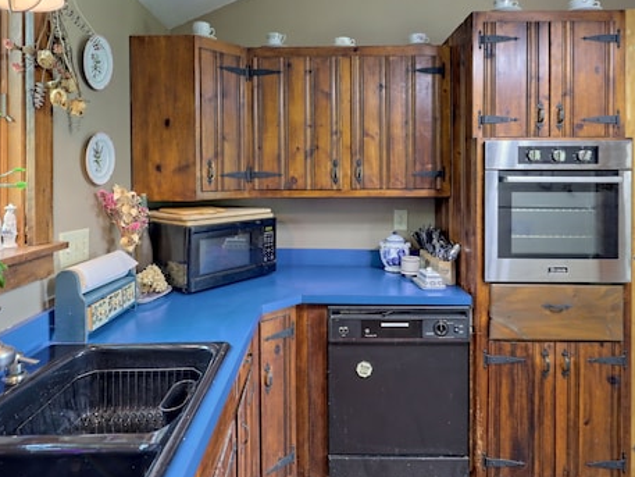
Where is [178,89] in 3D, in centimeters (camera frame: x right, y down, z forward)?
(-64, -68, 217)

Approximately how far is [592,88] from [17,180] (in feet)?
7.29

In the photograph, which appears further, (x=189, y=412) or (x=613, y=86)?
(x=613, y=86)

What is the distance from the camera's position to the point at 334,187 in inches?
95.7

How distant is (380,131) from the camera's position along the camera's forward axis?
2.38 m

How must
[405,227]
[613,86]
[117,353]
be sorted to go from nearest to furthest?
[117,353], [613,86], [405,227]

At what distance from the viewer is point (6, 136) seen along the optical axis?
4.61ft

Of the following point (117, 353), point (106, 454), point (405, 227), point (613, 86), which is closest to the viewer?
point (106, 454)

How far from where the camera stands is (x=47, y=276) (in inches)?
58.0

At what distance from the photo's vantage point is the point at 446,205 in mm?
2477

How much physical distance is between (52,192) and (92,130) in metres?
0.39

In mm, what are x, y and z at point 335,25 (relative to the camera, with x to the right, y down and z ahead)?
(103, -1209, 2675)

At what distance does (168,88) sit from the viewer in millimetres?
2175

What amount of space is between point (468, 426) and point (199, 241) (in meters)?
1.44

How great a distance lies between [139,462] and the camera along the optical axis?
88 cm

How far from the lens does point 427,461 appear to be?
213 cm

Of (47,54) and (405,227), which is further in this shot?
(405,227)

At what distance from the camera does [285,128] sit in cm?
241

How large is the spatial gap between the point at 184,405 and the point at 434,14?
2.44 meters

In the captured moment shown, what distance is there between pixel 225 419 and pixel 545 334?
4.79 ft

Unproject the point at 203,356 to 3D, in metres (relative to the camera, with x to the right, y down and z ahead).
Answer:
(-0.33, 0.34, 1.38)

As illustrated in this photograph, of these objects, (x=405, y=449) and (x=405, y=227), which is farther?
(x=405, y=227)

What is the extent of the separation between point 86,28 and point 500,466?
2.45m
